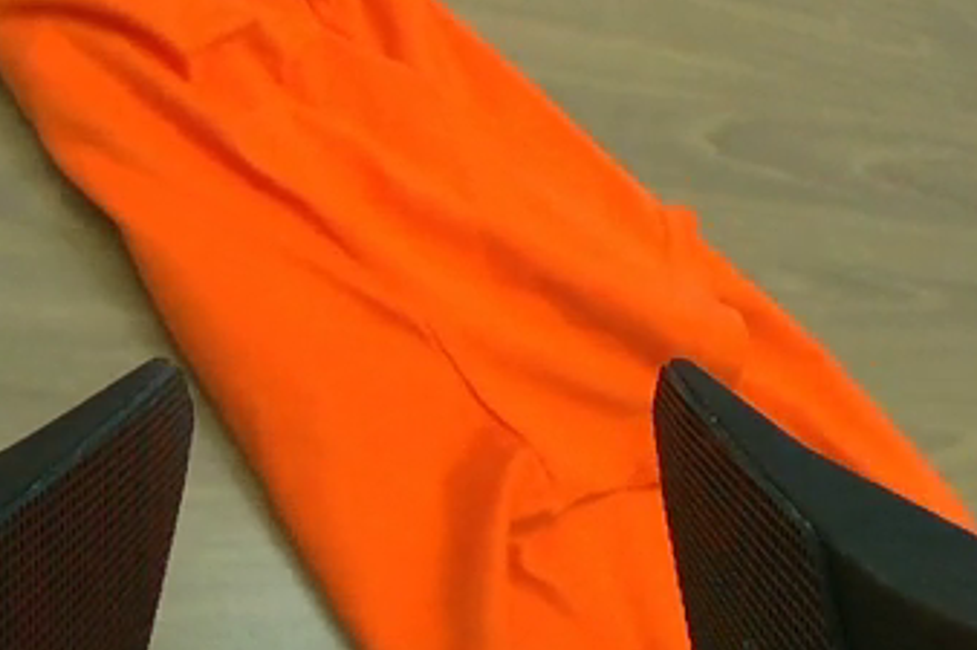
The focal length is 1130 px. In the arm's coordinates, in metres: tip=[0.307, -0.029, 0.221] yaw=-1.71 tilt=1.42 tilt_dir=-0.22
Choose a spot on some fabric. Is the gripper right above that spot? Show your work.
Fabric: pixel (417, 287)
Where the gripper would land: (73, 634)
Error right in the image ≈ 0.097 m
Error up in the image ≈ 0.125 m
Image right, in the arm's axes = (cos(yaw), sin(yaw)) = (cos(-1.71), sin(-1.71)) = (-0.139, -0.990)
Image up, in the arm's axes = (-sin(yaw), cos(yaw)) = (0.990, -0.139)
Move = error right × image right + error up × image up = 0.097 × (-0.139, -0.990) + 0.125 × (0.990, -0.139) = (0.110, -0.113) m
Goal = tip + move = (0.307, -0.029) + (0.110, -0.113) = (0.417, -0.142) m
Distance to move = √(0.110² + (-0.113)²) = 0.158 m
Lined up (within 0.02 m)? 0.158 ≥ 0.02, so no
